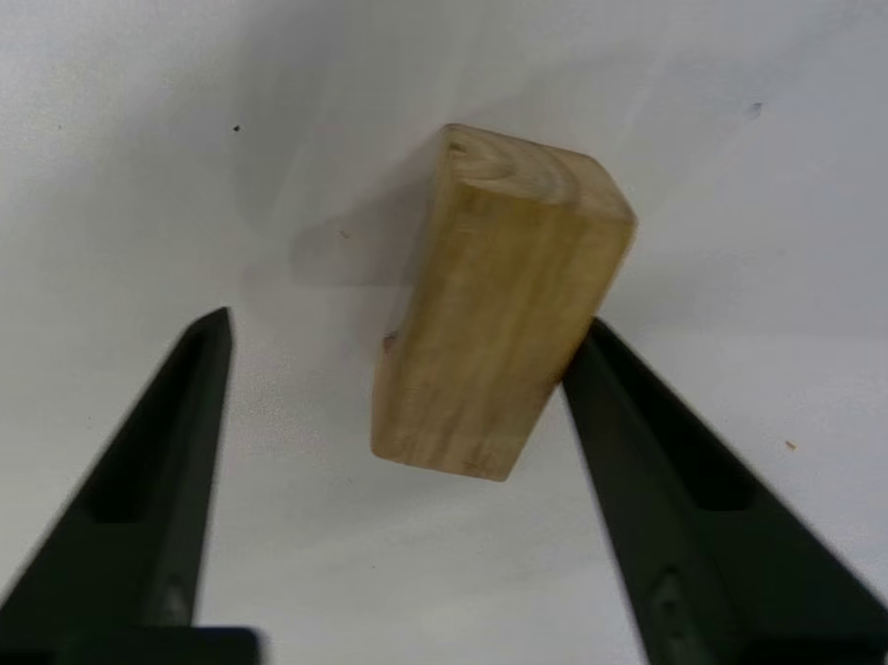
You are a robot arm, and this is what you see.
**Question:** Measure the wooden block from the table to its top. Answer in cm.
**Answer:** 3.0 cm

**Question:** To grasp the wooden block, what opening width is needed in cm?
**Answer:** 3.0 cm

